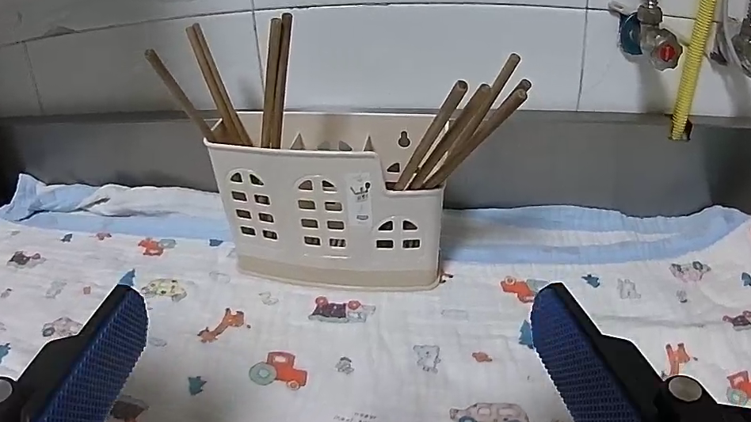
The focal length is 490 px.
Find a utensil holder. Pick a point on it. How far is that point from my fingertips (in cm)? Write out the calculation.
Where the fingertips would meet: pixel (339, 288), depth ≈ 12.9 cm
Utensil holder: pixel (312, 214), depth ≈ 39.9 cm
Ahead = object depth - fingertip depth = 39.9 - 12.9 = 27.0 cm
Right of the fingertips ≈ -2.0 cm
Down from the fingertips ≈ 1.3 cm
Distance = √(ahead² + right² + down²) = √(27.0² + (-2.0)² + 1.3²) = 27.1 cm
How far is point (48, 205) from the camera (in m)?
0.570
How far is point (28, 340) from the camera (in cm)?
37.3
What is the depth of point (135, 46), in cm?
51.5
